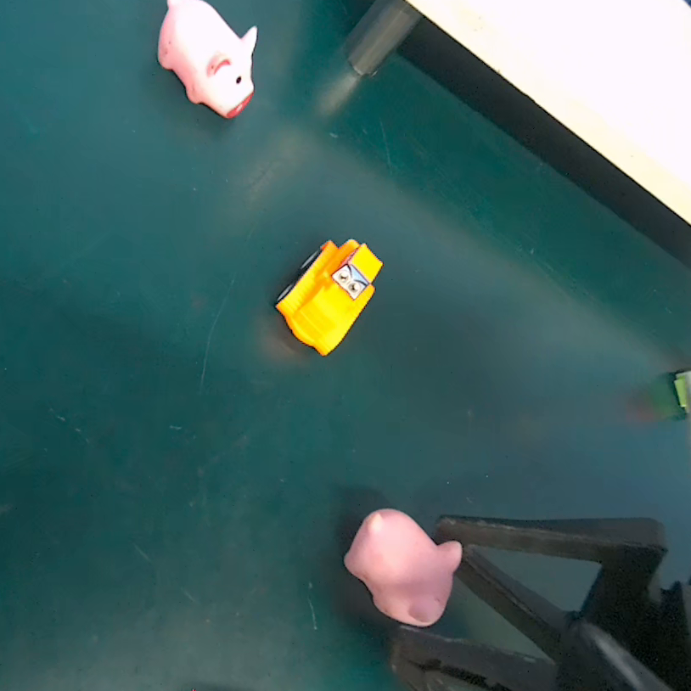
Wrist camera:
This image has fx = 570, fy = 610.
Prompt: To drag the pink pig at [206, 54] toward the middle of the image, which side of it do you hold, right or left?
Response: Right

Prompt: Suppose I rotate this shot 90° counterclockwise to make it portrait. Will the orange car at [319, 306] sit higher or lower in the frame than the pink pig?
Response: Higher

